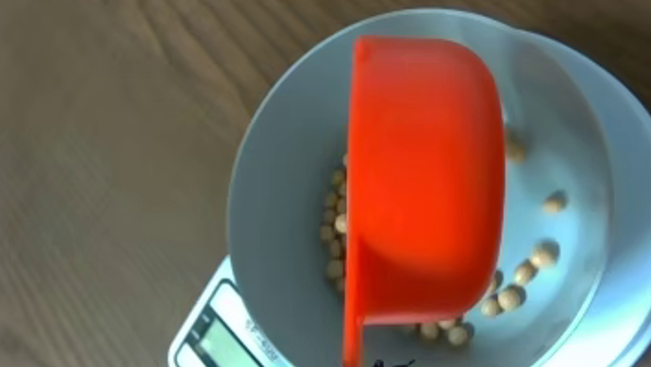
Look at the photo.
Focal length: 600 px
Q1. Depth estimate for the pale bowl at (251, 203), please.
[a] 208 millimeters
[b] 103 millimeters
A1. a

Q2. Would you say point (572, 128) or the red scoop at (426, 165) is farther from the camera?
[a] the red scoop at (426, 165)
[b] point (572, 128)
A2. b

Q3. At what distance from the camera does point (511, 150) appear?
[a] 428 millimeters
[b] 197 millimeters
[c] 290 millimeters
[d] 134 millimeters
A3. b

